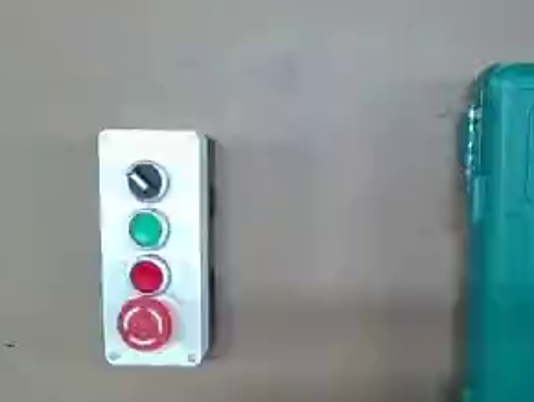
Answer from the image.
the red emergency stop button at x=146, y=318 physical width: 3.7cm
